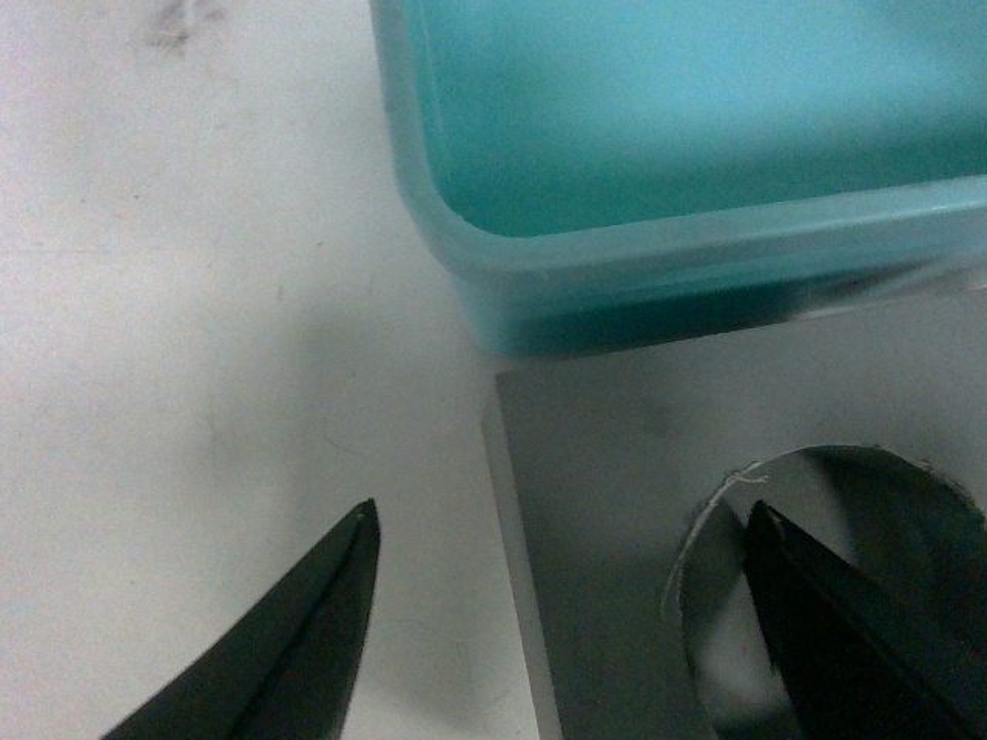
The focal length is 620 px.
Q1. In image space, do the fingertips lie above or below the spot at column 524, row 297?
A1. below

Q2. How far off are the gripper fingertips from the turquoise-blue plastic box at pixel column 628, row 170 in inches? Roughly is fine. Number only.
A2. 5

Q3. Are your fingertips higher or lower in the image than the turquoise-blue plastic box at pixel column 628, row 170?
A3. lower

